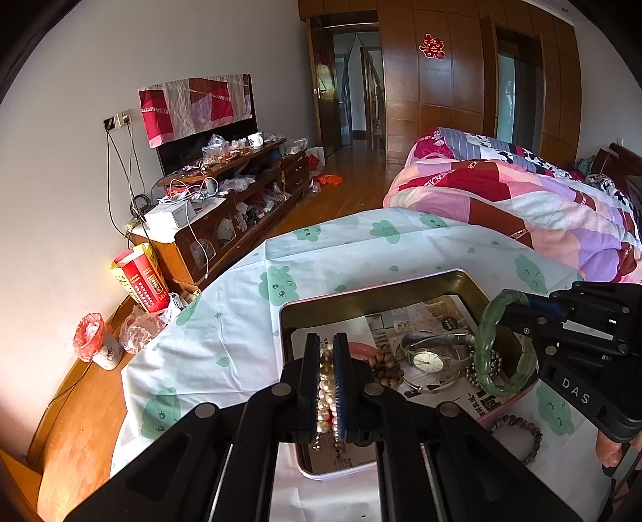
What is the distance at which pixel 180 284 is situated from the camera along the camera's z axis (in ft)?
3.75

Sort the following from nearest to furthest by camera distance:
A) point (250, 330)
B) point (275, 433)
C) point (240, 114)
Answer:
1. point (275, 433)
2. point (250, 330)
3. point (240, 114)

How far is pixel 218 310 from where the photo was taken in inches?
10.59

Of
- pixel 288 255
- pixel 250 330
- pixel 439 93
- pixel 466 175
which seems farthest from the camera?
pixel 439 93

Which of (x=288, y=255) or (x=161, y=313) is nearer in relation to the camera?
(x=288, y=255)

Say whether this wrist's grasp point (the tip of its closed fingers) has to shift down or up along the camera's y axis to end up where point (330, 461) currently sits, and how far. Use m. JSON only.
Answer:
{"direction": "down", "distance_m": 0.104}

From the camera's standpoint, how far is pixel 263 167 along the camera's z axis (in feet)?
5.15

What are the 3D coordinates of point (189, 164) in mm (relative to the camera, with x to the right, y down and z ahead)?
(-789, -663, 1195)

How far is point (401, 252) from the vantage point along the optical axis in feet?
1.08

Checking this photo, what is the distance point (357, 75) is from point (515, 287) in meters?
5.04

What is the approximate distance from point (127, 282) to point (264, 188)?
3.443 ft

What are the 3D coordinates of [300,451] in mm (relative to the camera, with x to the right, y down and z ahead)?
(-14, 107, 124)

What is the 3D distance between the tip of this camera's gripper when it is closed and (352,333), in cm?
11.7

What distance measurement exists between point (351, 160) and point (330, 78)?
53.48 inches

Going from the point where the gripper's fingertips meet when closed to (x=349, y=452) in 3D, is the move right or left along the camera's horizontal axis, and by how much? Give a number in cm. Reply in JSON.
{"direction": "right", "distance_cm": 2.0}

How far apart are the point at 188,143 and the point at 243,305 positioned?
4.493 ft

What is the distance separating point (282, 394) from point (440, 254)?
0.31 m

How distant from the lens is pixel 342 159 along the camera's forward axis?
303.8cm

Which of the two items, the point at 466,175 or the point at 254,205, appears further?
the point at 254,205

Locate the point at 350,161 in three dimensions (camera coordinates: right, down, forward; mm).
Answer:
(345, -1478, 2920)

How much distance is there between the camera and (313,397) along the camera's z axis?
0.245 feet

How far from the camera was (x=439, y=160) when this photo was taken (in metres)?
0.87

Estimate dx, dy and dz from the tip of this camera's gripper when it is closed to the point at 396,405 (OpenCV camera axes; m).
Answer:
(0.023, 0.005, -0.064)

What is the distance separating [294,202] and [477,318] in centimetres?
183.2

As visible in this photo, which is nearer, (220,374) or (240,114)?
(220,374)

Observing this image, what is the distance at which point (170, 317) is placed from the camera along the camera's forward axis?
1.05 meters

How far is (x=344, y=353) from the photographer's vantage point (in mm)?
99
